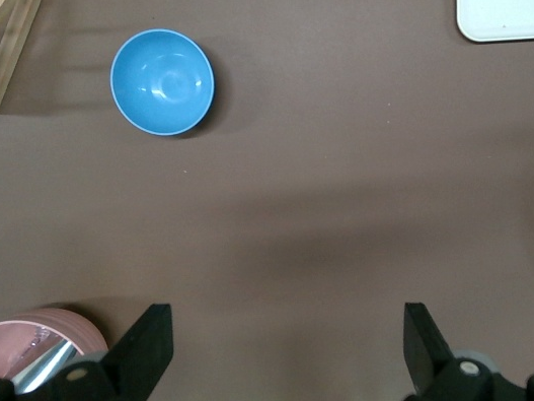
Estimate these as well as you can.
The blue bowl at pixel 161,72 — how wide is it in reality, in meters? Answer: 0.13 m or so.
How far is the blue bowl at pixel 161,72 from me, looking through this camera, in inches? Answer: 21 in, roughly.
